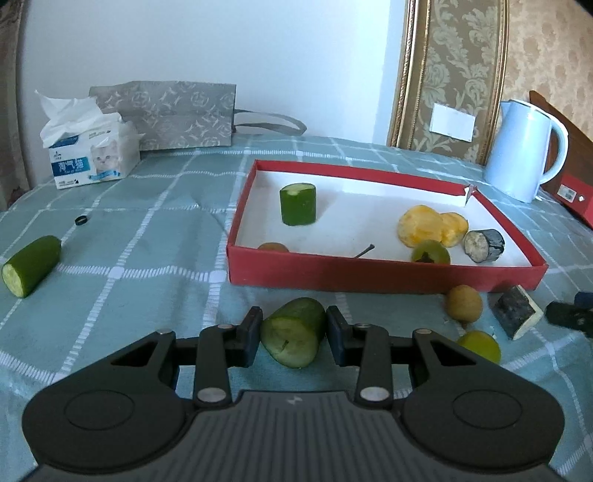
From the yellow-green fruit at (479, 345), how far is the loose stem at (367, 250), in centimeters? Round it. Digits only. 13
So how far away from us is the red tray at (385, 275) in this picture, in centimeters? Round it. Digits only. 19
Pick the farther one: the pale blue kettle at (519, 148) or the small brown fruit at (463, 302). pale blue kettle
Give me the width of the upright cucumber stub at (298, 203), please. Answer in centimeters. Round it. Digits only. 3
